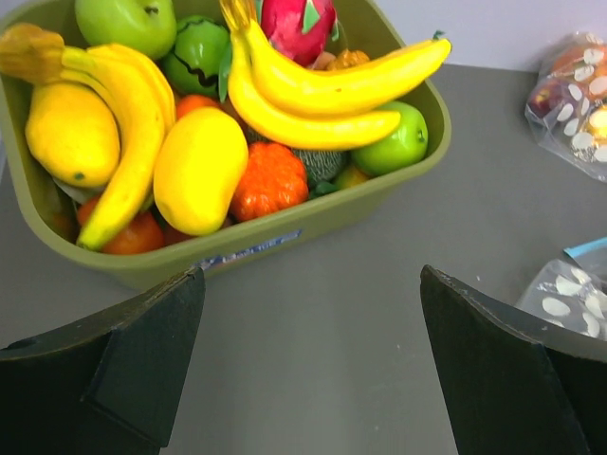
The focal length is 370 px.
the green apple at (137, 24) left or right of hand = left
fingertip approach distance the banana at (344, 133) (mm) = 190
the yellow oval fruit at (201, 163) side-to-side offset relative to the gripper (mm; count right as positive) = -79
the banana at (344, 133) horizontal side vs hand = right
the yellow oval fruit at (201, 163) camera range (mm) = 265
